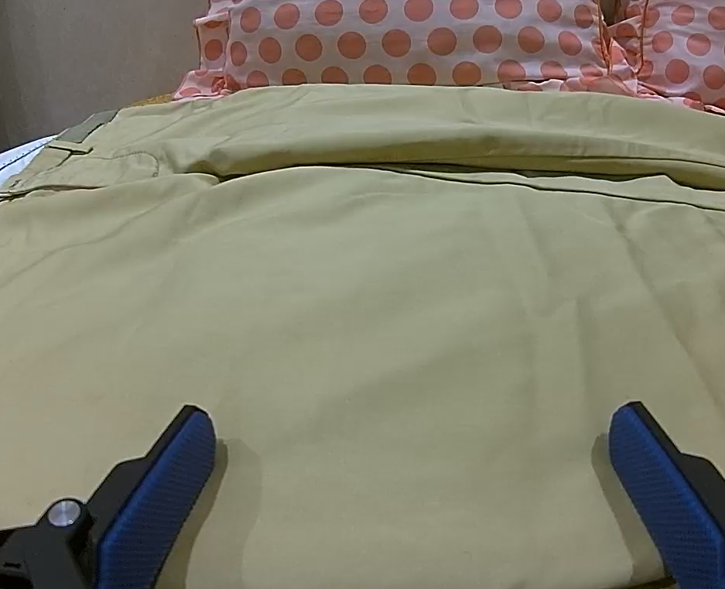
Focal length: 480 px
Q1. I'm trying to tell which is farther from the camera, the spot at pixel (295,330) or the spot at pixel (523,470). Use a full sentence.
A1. Of the spot at pixel (295,330) and the spot at pixel (523,470), the more remote from the camera is the spot at pixel (295,330).

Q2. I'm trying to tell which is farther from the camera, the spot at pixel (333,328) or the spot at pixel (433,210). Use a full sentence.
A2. Of the spot at pixel (333,328) and the spot at pixel (433,210), the more remote from the camera is the spot at pixel (433,210).

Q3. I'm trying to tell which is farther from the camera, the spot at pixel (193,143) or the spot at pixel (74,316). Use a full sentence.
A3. Of the spot at pixel (193,143) and the spot at pixel (74,316), the more remote from the camera is the spot at pixel (193,143).

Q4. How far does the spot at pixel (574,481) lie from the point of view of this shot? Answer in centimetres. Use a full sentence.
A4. The depth of the spot at pixel (574,481) is 9.3cm.

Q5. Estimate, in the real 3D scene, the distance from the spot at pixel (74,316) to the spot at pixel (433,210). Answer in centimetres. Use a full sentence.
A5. Going straight from the spot at pixel (74,316) to the spot at pixel (433,210) covers 15.1cm.

